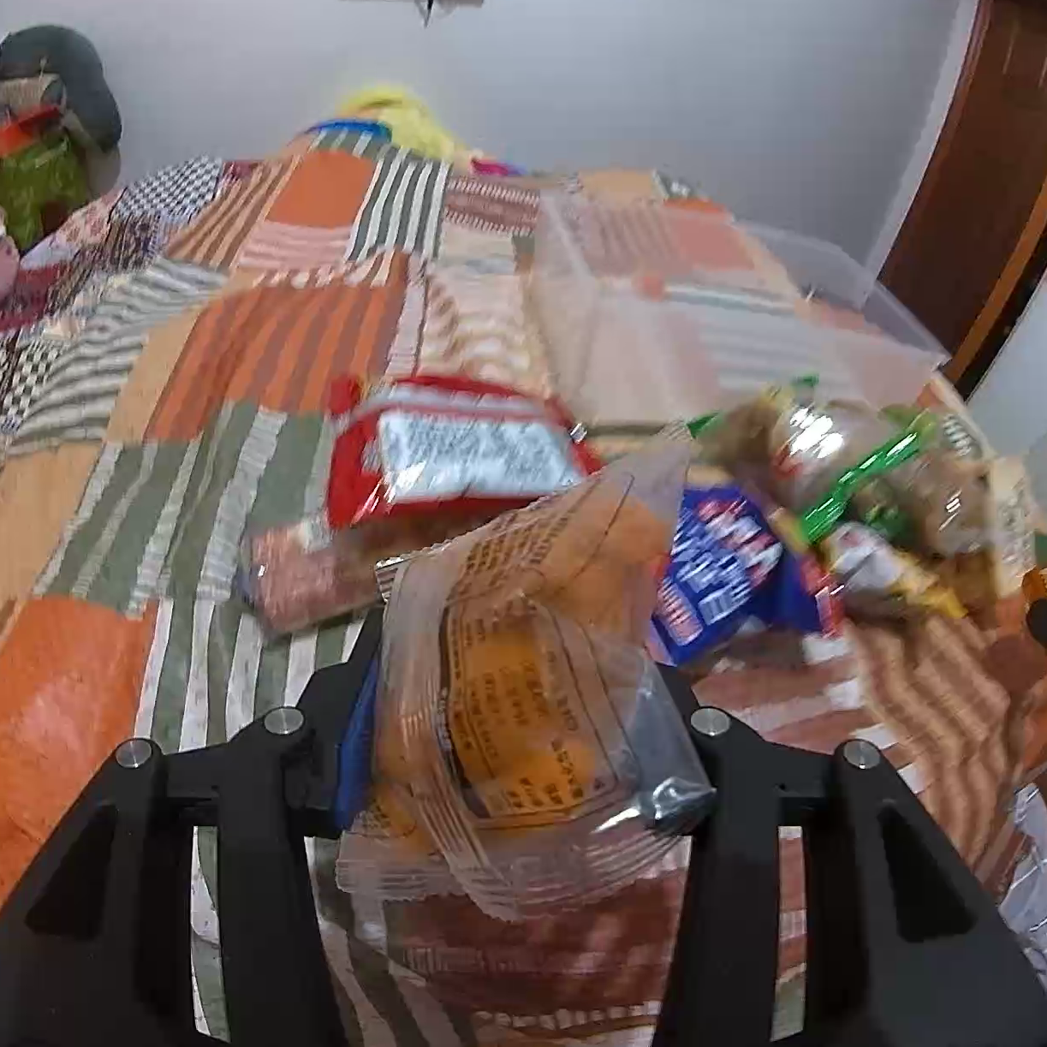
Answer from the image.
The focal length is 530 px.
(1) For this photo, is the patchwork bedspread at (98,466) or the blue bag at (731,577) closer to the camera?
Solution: The nearer one is the blue bag.
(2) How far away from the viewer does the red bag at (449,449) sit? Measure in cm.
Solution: Around 19.8 centimetres.
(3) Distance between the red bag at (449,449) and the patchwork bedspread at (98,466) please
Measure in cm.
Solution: The distance is about 25.0 centimetres.
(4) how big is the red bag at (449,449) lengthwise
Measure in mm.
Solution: Maybe 105 millimetres.
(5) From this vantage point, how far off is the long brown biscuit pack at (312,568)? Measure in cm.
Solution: Estimated at 19.9 centimetres.
